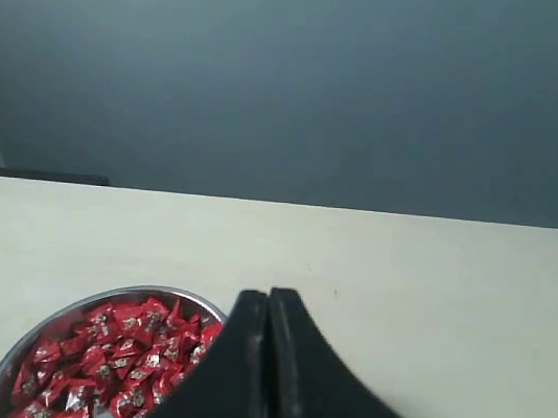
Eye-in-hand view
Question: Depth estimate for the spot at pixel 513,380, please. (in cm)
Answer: 51 cm

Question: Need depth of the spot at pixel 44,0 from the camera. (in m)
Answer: 0.95 m

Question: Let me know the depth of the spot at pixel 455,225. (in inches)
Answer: 28 in

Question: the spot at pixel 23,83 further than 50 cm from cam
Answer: Yes

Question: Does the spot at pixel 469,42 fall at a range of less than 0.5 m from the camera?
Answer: No

